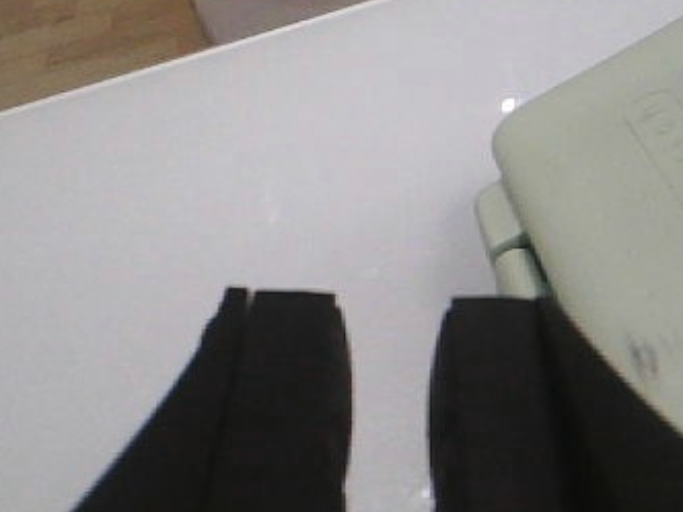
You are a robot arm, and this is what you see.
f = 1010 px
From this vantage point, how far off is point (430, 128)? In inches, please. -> Depth: 28.0 in.
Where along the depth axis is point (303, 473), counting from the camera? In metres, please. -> Roughly 0.086 m from the viewpoint.
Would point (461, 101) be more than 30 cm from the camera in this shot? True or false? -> true
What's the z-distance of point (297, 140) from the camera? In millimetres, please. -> Roughly 743 mm from the viewpoint.
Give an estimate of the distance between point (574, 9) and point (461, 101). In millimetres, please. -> The distance is about 130 mm.
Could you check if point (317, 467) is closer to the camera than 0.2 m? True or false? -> true
